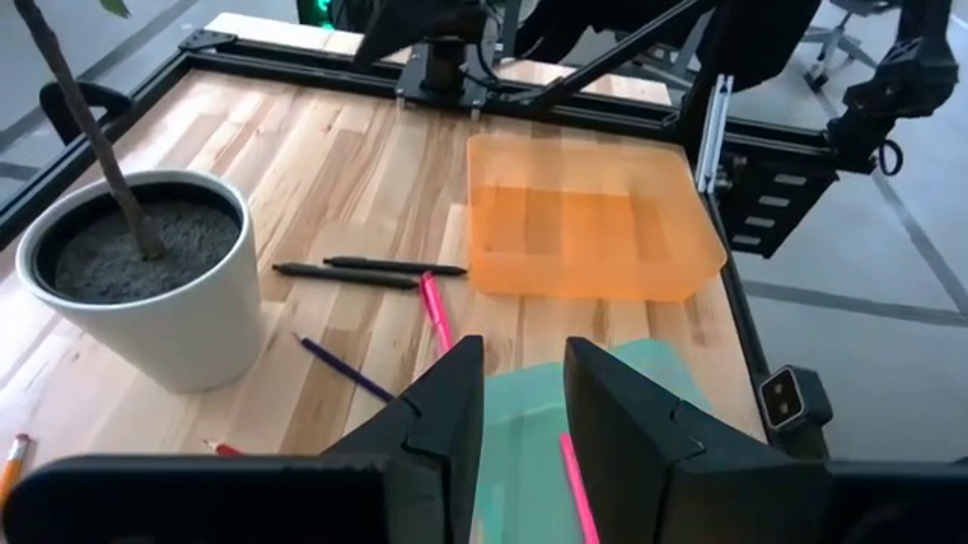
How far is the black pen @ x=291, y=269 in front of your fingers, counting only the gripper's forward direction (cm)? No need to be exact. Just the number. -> 36
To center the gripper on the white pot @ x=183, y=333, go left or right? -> left
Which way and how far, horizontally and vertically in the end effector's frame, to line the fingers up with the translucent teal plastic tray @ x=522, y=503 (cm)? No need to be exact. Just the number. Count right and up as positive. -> 2, -23
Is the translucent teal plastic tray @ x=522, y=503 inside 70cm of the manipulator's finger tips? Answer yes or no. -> yes
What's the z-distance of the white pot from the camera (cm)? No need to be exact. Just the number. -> 32
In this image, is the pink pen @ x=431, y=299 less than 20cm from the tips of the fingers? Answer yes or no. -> no
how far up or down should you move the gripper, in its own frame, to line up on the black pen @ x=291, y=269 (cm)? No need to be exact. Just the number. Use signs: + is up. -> -10
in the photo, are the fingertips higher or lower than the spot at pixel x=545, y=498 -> higher
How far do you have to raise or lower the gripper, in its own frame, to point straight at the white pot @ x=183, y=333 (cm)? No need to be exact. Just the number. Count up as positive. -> -9
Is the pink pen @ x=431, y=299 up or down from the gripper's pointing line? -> down
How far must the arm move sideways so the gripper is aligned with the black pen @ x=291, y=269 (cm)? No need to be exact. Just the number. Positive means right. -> -21
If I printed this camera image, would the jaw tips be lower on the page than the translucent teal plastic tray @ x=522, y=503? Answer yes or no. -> no
